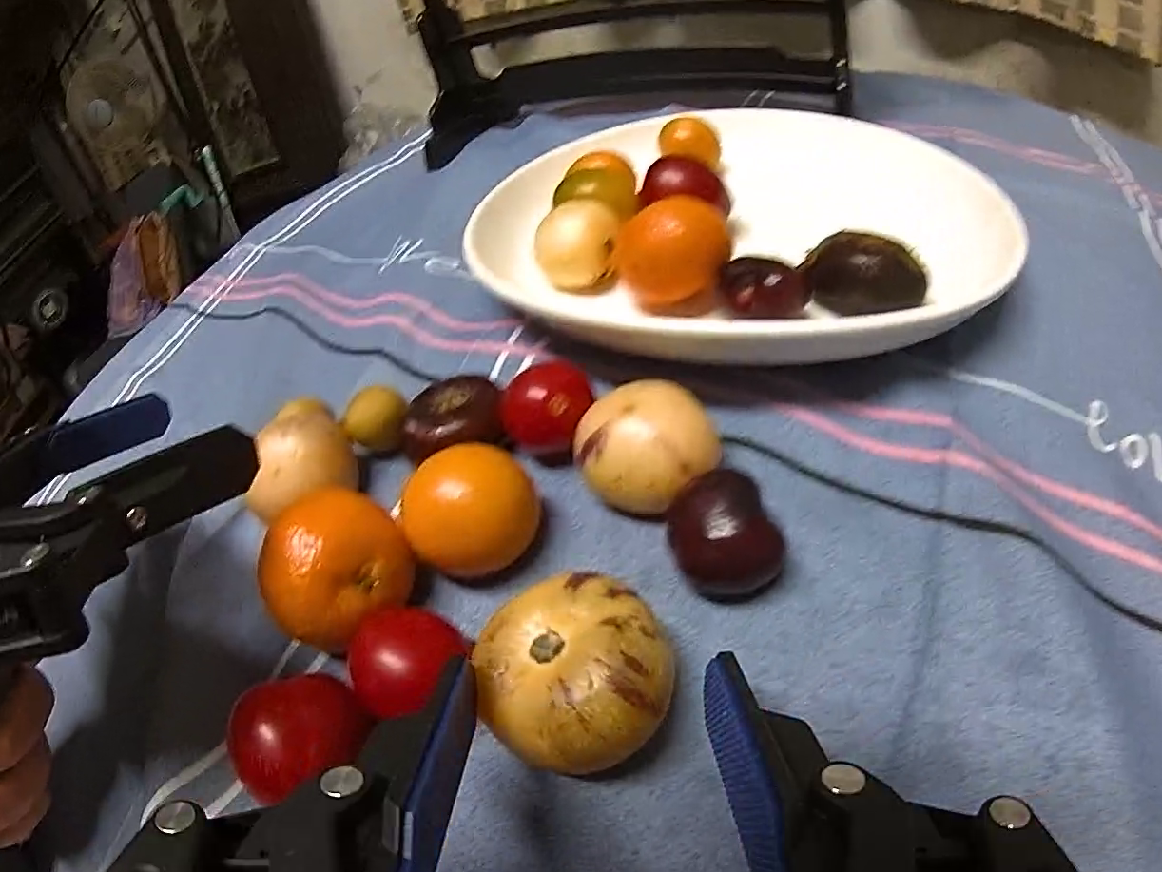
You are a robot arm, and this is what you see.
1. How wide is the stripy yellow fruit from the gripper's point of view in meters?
approx. 0.043m
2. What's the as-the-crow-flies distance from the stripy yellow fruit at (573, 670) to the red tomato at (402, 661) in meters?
approx. 0.044m
